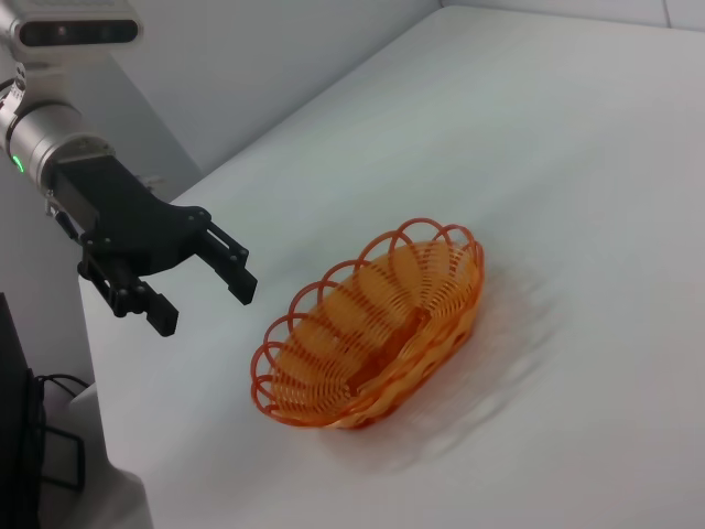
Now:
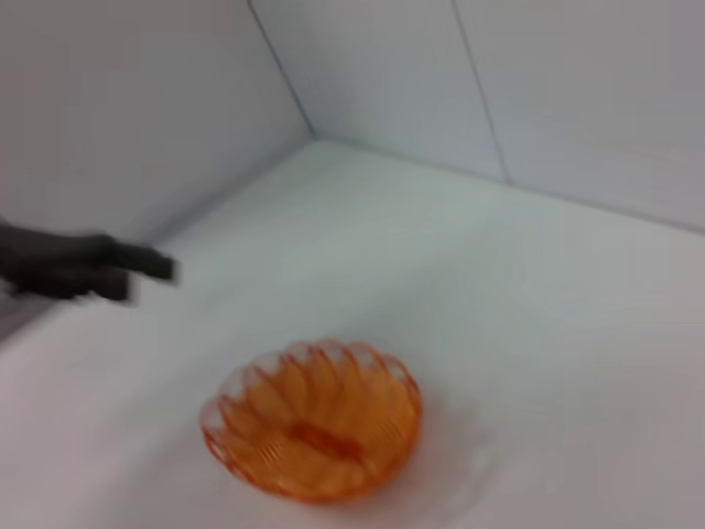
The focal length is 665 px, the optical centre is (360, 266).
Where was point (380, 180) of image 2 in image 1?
[517, 43]
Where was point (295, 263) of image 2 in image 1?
[424, 130]
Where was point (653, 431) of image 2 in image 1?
out of view
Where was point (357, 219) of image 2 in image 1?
[491, 83]
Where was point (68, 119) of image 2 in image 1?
out of view
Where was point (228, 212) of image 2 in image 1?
[354, 91]
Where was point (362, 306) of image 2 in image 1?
[498, 161]
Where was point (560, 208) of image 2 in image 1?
out of view
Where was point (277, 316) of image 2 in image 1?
[406, 178]
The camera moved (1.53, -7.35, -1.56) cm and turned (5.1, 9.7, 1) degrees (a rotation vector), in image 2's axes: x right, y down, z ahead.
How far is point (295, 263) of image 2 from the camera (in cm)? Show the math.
Match in image 1: (424, 130)
Lens distortion: small
Corrected for the turn = (424, 130) rotated by (-5.1, -9.7, -1) degrees = (309, 191)
Parallax in y = 191 - 263 = -72 px
Pixels from centre = 191 - 266 = -75 px
Depth = (focal length * move down - pixels from centre * move ahead) / parallax = (665 * (-7.35) - (-75) * (-1.56)) / (-72) = (-4887.75 - 117) / (-72) = -5004.75 / (-72) = 69.5 cm
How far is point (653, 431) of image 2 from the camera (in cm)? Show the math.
Match in image 1: out of view, so can't triangulate
Depth by eye ~ 38.6 cm
